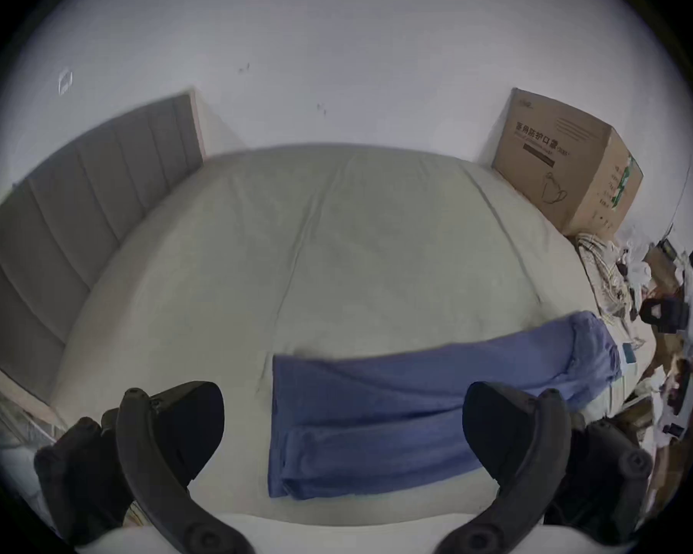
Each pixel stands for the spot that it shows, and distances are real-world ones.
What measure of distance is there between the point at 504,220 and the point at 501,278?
280 mm

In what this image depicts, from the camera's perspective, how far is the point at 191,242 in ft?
1.329

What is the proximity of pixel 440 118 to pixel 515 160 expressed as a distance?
0.423 meters

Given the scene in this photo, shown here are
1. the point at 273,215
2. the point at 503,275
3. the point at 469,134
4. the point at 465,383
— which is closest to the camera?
the point at 465,383

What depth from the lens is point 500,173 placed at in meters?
0.878

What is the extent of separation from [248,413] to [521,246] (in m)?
0.669

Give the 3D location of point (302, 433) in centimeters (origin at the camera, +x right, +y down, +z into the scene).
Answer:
(-4.7, 16.8, 19.2)

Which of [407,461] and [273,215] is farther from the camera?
[273,215]

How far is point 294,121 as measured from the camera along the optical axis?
2.597ft

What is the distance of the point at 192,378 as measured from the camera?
22.5cm

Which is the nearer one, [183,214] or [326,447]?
[326,447]

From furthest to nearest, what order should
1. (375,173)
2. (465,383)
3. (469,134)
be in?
(469,134) > (375,173) > (465,383)

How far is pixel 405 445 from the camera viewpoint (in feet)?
0.606

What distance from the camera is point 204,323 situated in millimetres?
281

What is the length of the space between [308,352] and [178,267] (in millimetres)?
323

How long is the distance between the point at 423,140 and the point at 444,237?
722 mm

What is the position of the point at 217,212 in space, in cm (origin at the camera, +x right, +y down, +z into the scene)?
(-32.9, -16.7, 48.3)

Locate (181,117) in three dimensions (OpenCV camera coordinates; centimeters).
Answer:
(-68.3, -66.8, 56.8)

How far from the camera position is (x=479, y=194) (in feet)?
2.063

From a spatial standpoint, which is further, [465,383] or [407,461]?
[465,383]

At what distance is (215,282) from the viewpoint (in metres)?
0.335

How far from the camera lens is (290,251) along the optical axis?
389 mm

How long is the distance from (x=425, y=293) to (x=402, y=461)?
248mm
